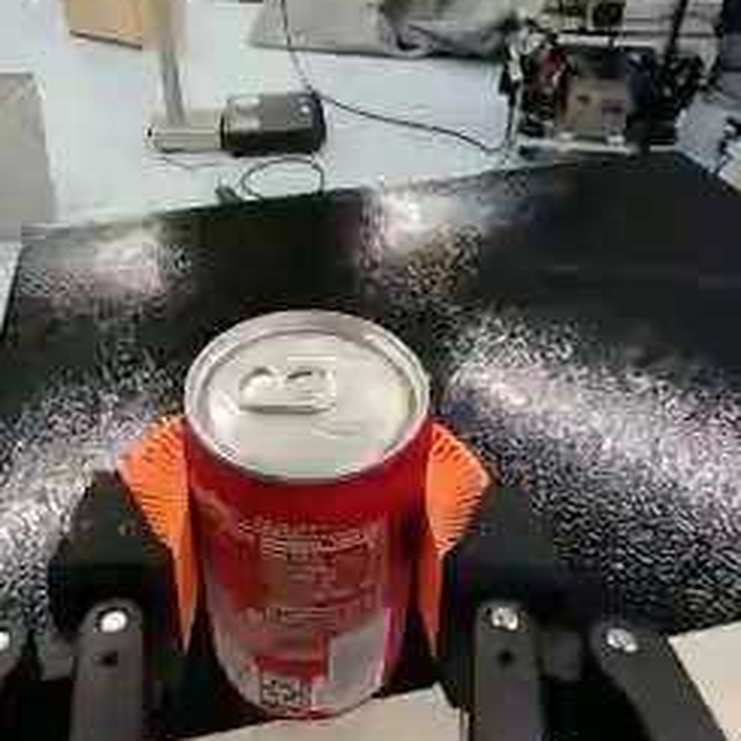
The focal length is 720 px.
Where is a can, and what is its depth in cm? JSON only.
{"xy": [303, 400], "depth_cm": 16.2}
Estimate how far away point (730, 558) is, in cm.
26.5
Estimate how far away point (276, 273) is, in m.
0.422
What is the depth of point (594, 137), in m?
2.231
